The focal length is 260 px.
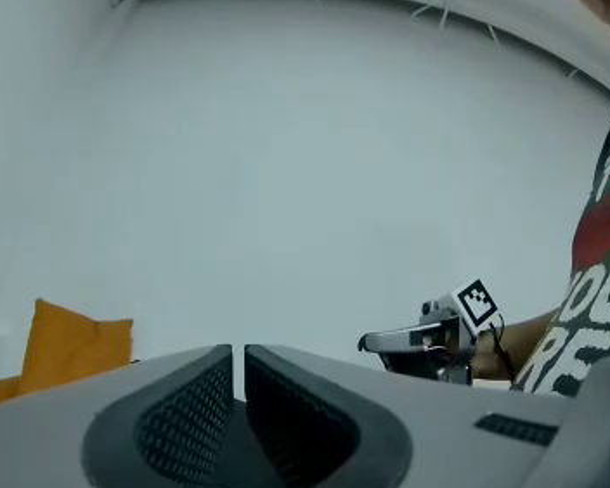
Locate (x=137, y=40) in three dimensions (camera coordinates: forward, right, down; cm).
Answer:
(105.1, -92.2, -120.3)

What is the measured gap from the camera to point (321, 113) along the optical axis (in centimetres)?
103.7

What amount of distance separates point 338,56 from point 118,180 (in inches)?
46.76

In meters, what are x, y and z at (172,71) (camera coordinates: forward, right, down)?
(1.028, -0.631, -0.872)

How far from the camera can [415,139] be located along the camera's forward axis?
1044 mm

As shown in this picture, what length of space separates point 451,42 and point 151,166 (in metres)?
1.685

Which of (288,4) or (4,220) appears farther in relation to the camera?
(288,4)

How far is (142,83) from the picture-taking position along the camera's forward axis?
1.007 m

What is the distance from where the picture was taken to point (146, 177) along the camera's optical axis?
939 millimetres

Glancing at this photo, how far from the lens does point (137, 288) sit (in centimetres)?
87.3

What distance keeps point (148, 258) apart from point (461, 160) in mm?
1349

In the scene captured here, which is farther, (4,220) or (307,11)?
(307,11)

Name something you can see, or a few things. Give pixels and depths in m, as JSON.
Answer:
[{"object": "cushion", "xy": [75, 346], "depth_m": 0.627}]

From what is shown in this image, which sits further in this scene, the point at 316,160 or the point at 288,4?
the point at 288,4

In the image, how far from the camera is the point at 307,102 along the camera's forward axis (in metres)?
1.042

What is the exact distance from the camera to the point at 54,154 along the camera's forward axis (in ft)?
2.959

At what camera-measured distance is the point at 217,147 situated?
3.230 ft

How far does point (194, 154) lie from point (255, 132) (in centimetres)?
27.3
